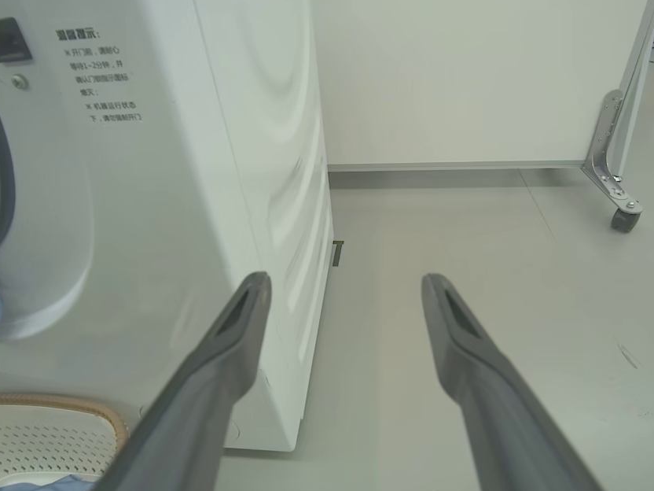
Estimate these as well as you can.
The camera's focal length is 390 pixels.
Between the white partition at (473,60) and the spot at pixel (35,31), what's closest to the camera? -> the spot at pixel (35,31)
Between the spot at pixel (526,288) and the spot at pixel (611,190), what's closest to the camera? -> the spot at pixel (526,288)
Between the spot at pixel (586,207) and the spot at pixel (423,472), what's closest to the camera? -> the spot at pixel (423,472)
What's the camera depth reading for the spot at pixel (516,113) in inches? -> ~34.3 in
